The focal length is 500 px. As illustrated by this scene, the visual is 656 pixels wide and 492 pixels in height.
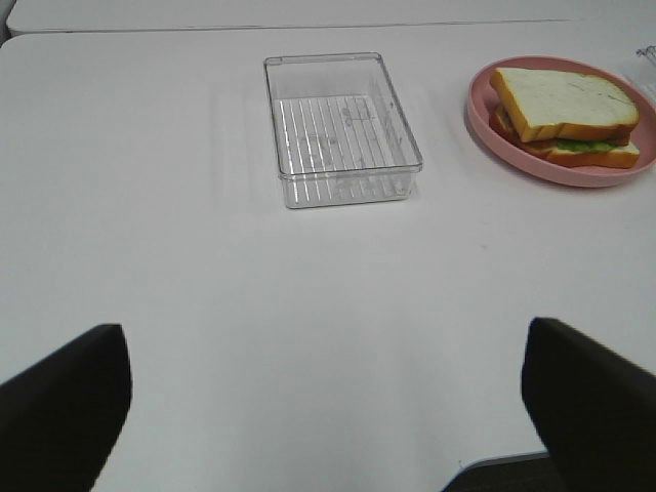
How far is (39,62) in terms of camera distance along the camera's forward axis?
2.013 feet

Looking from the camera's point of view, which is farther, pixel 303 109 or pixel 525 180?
pixel 303 109

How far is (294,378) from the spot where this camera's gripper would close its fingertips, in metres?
0.264

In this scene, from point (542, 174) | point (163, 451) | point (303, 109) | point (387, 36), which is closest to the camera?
point (163, 451)

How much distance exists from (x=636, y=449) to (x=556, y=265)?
39.9 centimetres

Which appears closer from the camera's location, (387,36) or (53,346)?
(53,346)

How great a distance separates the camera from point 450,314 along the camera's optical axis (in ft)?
1.355

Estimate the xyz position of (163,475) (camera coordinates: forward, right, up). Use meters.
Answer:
(0.325, -0.103, -0.160)

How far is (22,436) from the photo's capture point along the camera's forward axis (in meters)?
0.080

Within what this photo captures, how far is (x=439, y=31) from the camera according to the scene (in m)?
0.711

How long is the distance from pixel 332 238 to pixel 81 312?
21.4 cm

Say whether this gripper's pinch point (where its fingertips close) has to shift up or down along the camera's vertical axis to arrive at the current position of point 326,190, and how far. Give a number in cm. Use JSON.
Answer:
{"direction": "up", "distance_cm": 6.3}

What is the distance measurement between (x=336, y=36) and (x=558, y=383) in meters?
0.652

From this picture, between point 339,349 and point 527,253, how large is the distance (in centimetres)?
19.8

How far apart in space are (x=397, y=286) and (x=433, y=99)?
27.6 cm

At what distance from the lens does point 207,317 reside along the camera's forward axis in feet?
1.311

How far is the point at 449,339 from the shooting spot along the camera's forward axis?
398 mm

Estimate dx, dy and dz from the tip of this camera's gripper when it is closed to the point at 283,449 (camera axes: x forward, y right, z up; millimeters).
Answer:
(217, -28, -118)

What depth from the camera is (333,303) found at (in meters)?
0.413

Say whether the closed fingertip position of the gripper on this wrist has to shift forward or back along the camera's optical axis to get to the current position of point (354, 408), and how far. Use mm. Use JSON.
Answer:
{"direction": "forward", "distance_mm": 237}

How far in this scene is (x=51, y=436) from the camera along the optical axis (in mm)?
89

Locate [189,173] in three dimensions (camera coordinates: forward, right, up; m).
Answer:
(0.503, -0.136, 0.050)

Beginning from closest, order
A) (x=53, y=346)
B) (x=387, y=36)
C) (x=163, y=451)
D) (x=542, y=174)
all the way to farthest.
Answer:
(x=163, y=451) → (x=53, y=346) → (x=542, y=174) → (x=387, y=36)

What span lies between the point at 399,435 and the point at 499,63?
0.456 meters

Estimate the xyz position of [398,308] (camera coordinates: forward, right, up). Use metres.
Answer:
(0.414, 0.059, -0.069)

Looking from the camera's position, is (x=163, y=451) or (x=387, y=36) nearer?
(x=163, y=451)

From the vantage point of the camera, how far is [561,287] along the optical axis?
436 mm
